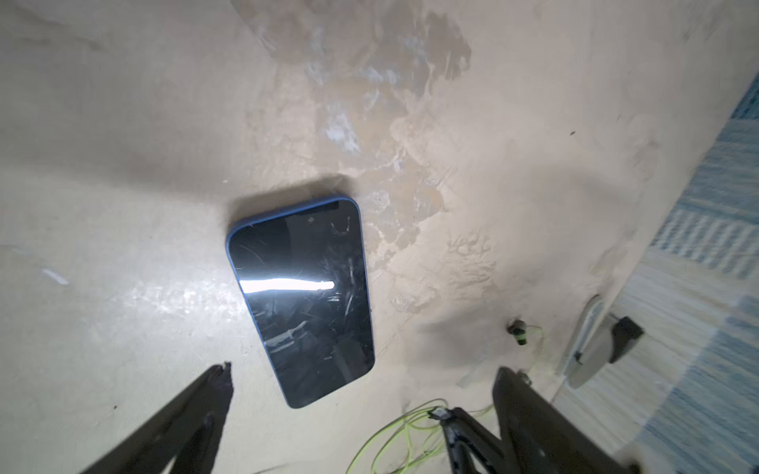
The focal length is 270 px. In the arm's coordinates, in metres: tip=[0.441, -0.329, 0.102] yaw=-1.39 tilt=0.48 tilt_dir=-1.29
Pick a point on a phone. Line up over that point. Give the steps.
Phone: at (293, 249)
Spot straight below the gripper: (312, 279)
Error right in the image ≈ -0.008 m
Error up in the image ≈ 0.020 m
Image right, in the arm's axes = (cos(yaw), sin(yaw)) = (cos(-1.39), sin(-1.39)) = (0.180, -0.984)
Image up, in the arm's axes = (-sin(yaw), cos(yaw)) = (0.984, 0.180)
Move = error right × image right + error up × image up = -0.008 × (0.180, -0.984) + 0.020 × (0.984, 0.180) = (0.018, 0.011) m
New position = tip + move = (0.441, -0.329) + (0.018, 0.011) = (0.459, -0.318) m
Length of the move = √(0.018² + 0.011²) = 0.021 m
Already lined up (within 0.02 m)? 0.021 ≥ 0.02, so no
